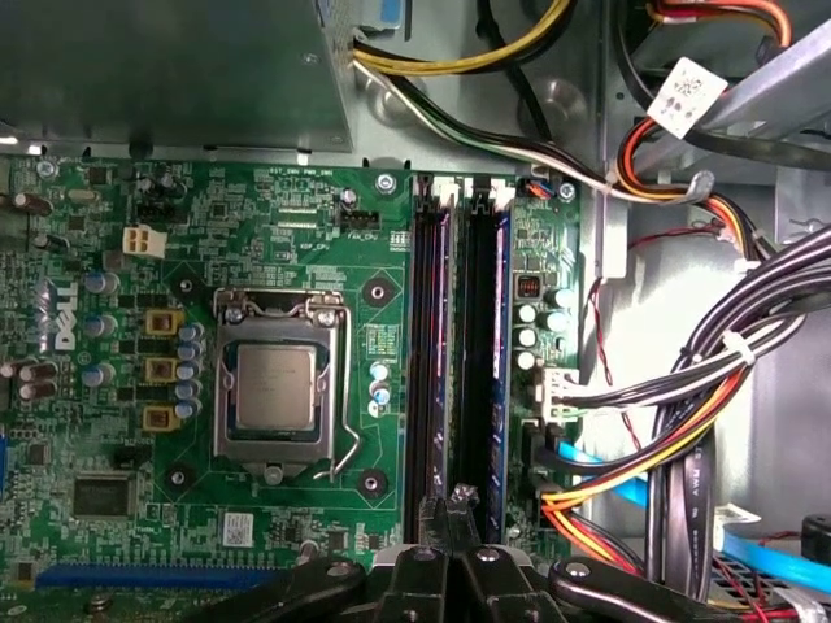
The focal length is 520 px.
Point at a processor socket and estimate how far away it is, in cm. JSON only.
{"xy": [275, 391], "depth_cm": 19.6}
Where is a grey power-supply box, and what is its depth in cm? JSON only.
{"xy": [170, 66], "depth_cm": 14.5}
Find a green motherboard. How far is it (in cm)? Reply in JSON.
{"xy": [261, 221], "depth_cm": 20.3}
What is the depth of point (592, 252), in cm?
21.6
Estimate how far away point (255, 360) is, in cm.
19.6
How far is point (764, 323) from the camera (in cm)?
15.5
